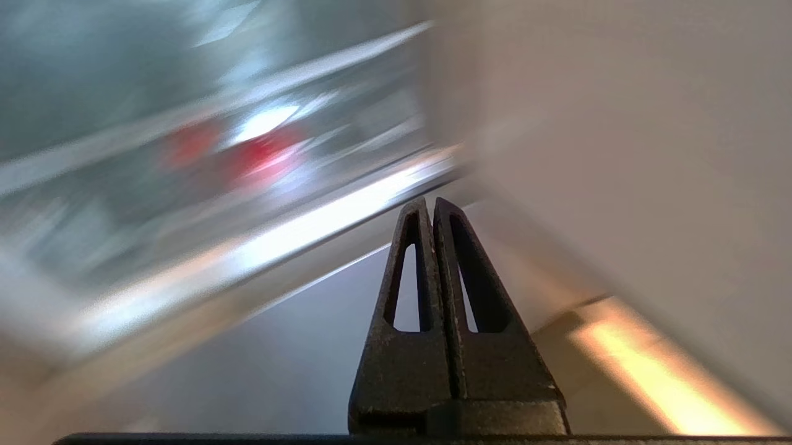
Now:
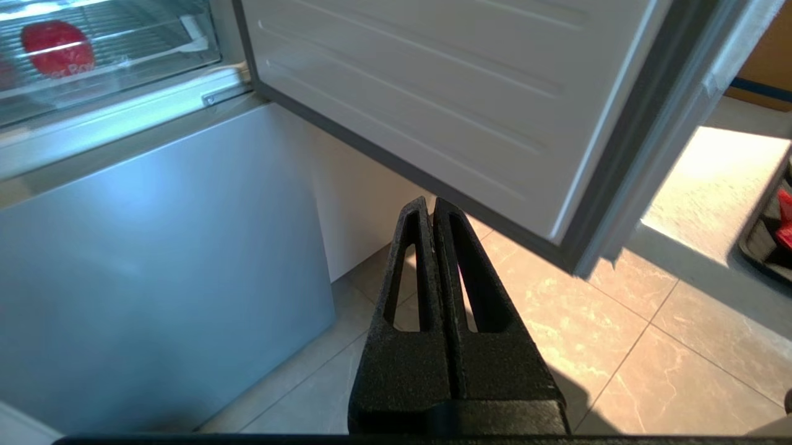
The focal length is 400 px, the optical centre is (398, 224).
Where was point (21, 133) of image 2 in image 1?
[222, 250]
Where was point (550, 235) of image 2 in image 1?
out of view
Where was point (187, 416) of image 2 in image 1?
out of view
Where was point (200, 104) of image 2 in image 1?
[394, 203]
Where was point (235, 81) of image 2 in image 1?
[433, 174]
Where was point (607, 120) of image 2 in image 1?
out of view
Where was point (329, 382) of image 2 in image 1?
out of view
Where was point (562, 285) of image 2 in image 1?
out of view
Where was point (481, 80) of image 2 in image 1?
out of view
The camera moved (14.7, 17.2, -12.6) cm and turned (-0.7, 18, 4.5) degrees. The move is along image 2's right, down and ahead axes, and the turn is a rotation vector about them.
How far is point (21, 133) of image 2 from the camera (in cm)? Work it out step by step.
Match in image 1: (222, 250)
Lens distortion: small
With the camera's turn undone = (222, 250) rotated by (0.7, -18, -4.5) degrees = (45, 273)
Parallax in y = 273 - 133 = 140 px
Pixels from centre = 273 - 224 = 49 px
Depth = (focal length × move down - pixels from centre × move ahead) / parallax = (400 × 17.2 - 49 × (-12.6)) / 140 = (6880 - (-617.4)) / 140 = 7497.4 / 140 = 53.6 cm
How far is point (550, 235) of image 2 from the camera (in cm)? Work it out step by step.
Match in image 1: out of view, so can't triangulate
Depth ≈ 40.9 cm
